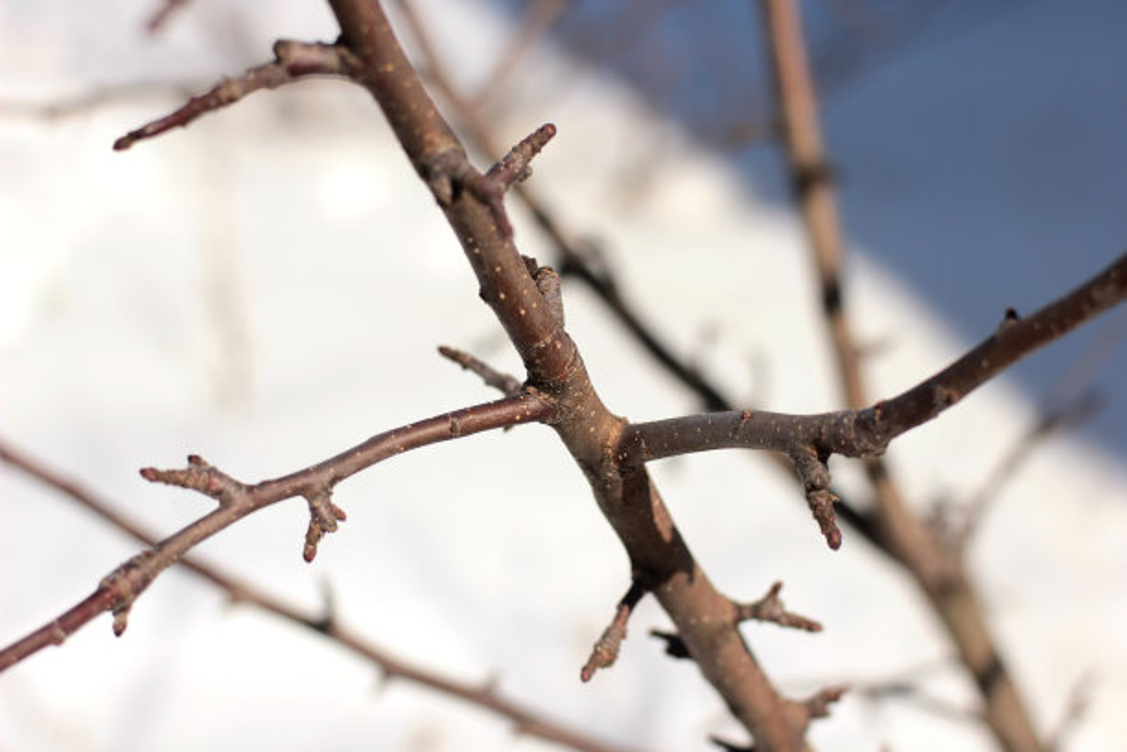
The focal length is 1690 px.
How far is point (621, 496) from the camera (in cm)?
60.2
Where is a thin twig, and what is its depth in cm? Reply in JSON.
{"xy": [249, 83], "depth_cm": 46.0}
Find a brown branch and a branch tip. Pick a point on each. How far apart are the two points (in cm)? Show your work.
Brown branch: pixel (892, 410), depth ≈ 50.4 cm
Branch tip: pixel (612, 634), depth ≈ 60.0 cm
Gap across the image ≈ 11.5 cm
Depth gap = 60.0 - 50.4 = 9.6 cm
Straight-line distance = sqrt(gap across the image^2 + depth gap^2) = sqrt(11.5^2 + 9.6^2) = 15.0 cm
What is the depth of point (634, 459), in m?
0.583
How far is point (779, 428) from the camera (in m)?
0.531
